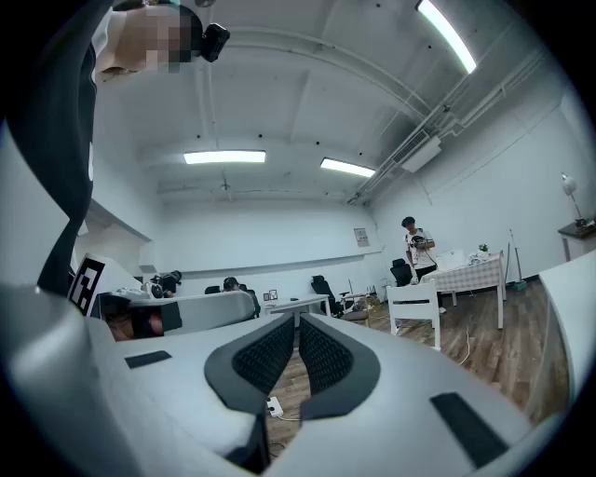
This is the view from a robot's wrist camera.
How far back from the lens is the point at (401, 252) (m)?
3.2 m
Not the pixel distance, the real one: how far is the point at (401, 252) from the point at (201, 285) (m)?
4.8 m
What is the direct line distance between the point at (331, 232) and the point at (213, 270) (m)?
2.8 m
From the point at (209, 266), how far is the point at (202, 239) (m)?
0.6 m
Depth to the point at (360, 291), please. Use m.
3.4 m
